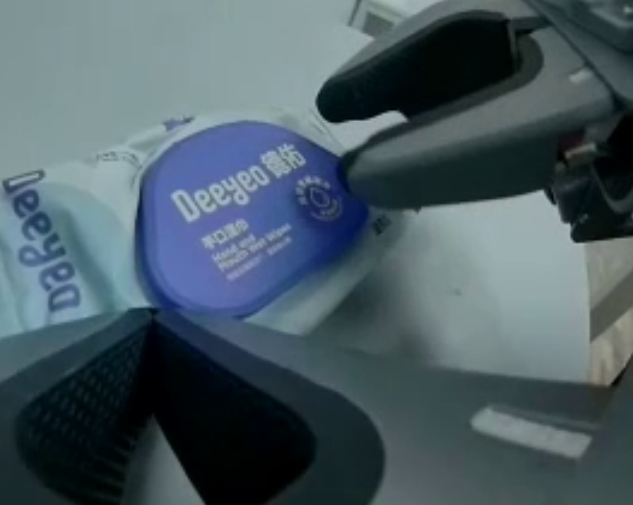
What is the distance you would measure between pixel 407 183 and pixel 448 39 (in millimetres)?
92

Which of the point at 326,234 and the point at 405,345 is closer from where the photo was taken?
the point at 326,234

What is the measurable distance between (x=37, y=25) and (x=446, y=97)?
33.4 cm

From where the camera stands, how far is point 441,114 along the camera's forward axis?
0.13 metres

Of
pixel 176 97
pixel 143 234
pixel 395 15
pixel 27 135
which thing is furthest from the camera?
pixel 395 15

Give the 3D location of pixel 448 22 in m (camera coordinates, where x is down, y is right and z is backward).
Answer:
(-0.100, 0.071, -0.160)

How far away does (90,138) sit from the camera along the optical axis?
0.529ft

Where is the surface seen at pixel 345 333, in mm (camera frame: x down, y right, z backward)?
(35, 13, -176)

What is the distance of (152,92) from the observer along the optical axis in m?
0.22

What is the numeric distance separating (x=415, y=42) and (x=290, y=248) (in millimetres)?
118

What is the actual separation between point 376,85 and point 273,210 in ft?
0.29

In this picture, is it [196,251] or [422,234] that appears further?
[422,234]

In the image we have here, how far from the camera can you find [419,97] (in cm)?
18.8

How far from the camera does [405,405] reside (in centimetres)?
7.2

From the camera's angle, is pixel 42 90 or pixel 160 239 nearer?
pixel 160 239

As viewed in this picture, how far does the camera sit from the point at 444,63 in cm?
17.6

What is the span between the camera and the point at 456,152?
121 mm

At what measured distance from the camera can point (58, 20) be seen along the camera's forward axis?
23.4 centimetres

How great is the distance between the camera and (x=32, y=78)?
0.17 metres

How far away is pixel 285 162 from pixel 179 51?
0.22 metres

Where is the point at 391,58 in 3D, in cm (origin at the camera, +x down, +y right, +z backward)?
(-8.9, 4.2, -16.9)

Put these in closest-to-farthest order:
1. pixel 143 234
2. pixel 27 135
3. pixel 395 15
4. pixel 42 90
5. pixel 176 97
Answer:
pixel 143 234 → pixel 27 135 → pixel 42 90 → pixel 176 97 → pixel 395 15

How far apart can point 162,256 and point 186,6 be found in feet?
1.54
